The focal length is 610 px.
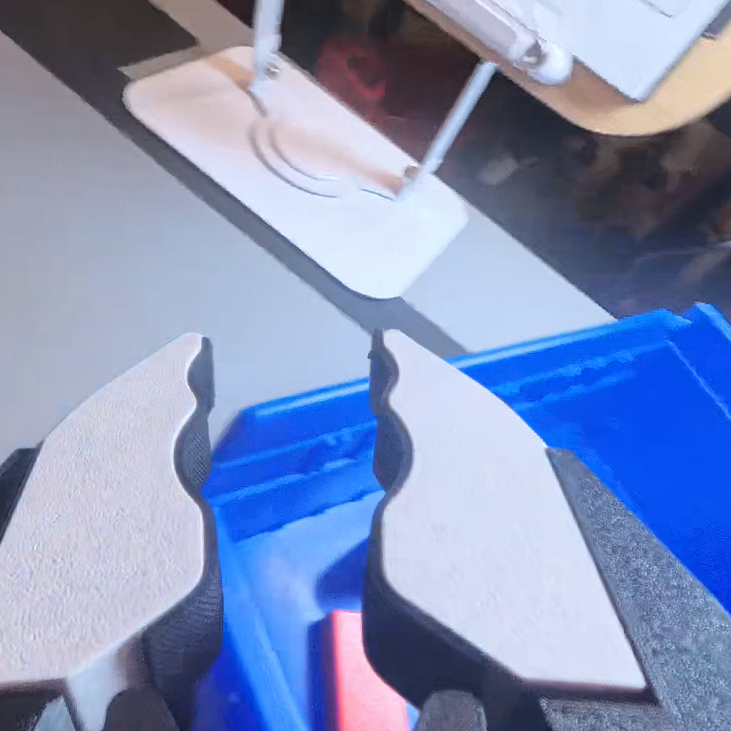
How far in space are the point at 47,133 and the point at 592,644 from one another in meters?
0.384

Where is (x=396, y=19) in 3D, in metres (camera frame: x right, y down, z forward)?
(0.074, -1.028, 1.857)

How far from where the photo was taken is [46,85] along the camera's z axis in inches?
14.28

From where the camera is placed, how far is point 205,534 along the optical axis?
7.6cm

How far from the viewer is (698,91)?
0.294 meters

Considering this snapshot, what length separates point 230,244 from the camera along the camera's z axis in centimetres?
36.0

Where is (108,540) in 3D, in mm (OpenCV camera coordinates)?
(-33, 23, 74)

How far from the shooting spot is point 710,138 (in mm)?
2110

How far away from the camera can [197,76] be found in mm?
434

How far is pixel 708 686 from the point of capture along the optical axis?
66 mm

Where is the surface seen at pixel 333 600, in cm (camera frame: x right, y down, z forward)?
(-1.6, 10.3, 26.3)

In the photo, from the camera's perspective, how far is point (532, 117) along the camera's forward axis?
7.065ft

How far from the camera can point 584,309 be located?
493 mm
